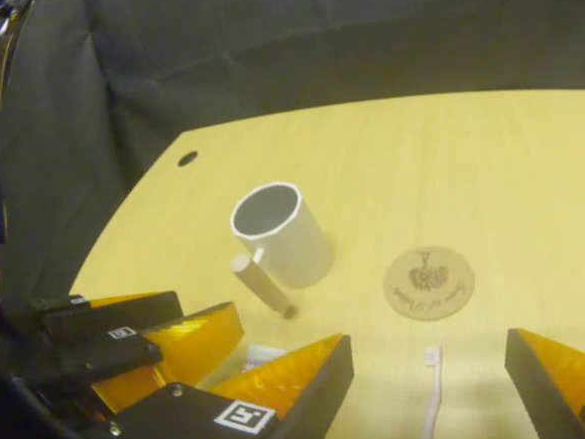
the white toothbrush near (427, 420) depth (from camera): 0.203 meters
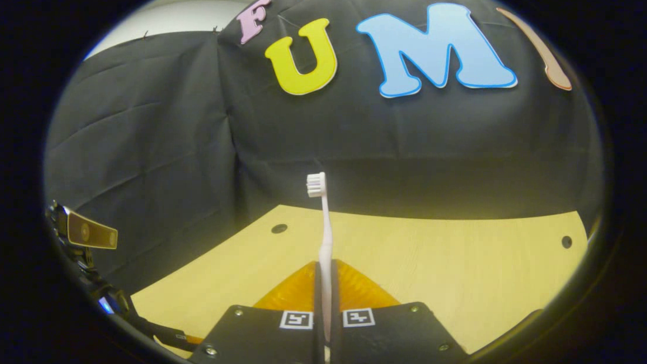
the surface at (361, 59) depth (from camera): 0.422 meters
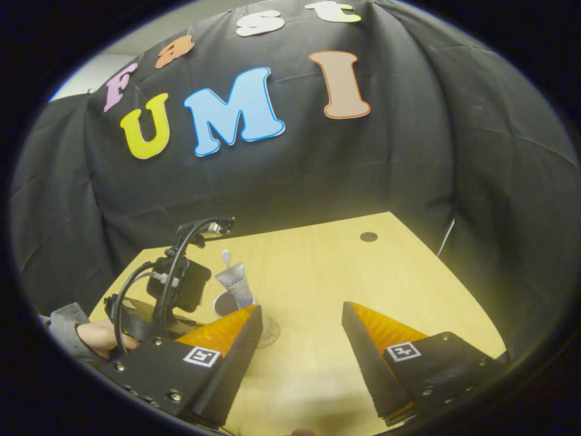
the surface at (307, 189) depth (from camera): 0.650 meters
